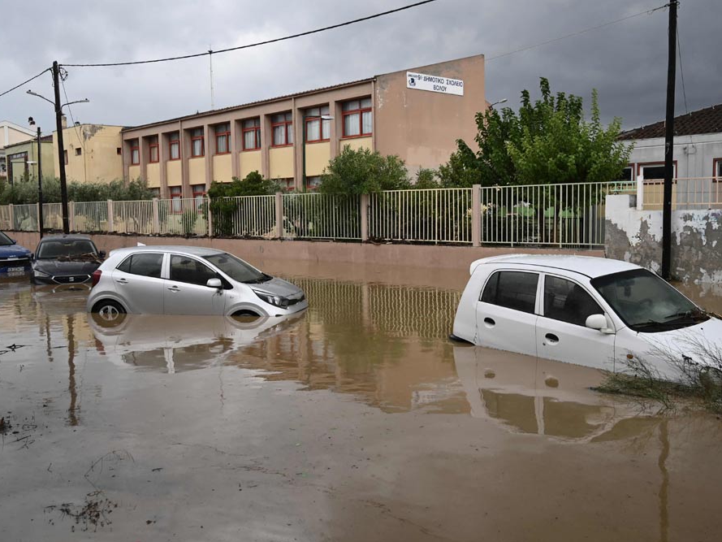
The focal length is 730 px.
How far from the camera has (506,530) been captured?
4.38 metres

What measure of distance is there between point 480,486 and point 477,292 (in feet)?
13.4

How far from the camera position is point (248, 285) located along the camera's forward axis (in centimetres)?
1169

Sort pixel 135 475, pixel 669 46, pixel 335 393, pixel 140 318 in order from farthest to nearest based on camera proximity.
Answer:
pixel 669 46, pixel 140 318, pixel 335 393, pixel 135 475

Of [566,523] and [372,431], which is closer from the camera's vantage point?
[566,523]

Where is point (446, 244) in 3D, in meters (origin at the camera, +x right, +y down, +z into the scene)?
(2.39, -0.75, 20.69)

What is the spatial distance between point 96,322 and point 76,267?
623 centimetres

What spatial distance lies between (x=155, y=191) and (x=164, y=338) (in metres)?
36.0

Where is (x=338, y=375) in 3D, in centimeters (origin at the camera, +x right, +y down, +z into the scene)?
(-26, 121, 845)

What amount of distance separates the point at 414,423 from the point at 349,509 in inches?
75.1

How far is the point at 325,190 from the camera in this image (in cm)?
2374

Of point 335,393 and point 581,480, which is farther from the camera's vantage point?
point 335,393

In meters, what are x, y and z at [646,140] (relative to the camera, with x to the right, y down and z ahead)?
(10.76, -4.91, 28.07)

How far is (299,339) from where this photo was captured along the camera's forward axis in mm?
10627

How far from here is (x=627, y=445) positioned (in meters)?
5.83

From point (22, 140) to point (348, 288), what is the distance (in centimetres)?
6734

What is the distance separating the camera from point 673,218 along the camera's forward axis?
16.0 meters

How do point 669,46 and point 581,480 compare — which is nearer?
point 581,480

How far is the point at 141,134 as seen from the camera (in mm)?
45008

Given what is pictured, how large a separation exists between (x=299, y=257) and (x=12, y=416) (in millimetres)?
18302

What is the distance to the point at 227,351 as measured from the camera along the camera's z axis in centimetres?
967

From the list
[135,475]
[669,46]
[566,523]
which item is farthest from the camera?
[669,46]

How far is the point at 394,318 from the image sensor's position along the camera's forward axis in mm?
12740
